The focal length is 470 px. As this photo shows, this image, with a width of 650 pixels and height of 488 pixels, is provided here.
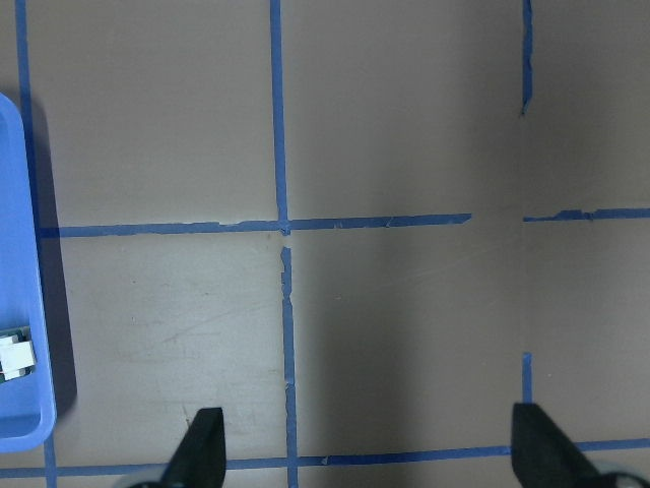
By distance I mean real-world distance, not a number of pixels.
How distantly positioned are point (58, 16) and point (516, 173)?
1.526 feet

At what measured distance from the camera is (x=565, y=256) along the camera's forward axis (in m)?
0.47

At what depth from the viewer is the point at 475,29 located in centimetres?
45.7

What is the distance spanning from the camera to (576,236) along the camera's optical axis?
47.4 cm

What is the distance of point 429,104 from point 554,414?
340mm

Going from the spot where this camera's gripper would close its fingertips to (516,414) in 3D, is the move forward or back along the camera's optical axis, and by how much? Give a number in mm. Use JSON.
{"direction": "back", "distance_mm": 18}

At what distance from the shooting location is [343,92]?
45.7 centimetres

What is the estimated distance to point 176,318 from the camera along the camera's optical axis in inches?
18.30

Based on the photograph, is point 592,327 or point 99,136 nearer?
point 99,136

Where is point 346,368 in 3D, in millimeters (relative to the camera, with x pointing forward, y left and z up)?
(474, -19, -123)

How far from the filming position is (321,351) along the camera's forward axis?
472 millimetres

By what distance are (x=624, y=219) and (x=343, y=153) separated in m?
0.29

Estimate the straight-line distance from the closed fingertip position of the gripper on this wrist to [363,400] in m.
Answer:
0.33

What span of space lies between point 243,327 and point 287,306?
0.05 meters

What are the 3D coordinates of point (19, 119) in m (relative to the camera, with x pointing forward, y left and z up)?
(0.419, 0.275, 0.113)

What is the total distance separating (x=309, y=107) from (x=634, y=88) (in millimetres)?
324

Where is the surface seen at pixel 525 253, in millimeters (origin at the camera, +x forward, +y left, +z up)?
(473, -198, -8)

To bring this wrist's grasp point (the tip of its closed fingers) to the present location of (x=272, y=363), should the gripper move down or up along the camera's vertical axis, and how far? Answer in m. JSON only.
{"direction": "down", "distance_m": 0.060}

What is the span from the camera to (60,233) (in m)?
0.46

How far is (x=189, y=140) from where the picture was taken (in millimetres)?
454

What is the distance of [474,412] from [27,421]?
17.30 inches

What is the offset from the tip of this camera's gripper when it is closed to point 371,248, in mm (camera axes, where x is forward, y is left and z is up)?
(307, -31, 55)

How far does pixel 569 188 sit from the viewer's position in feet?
1.54
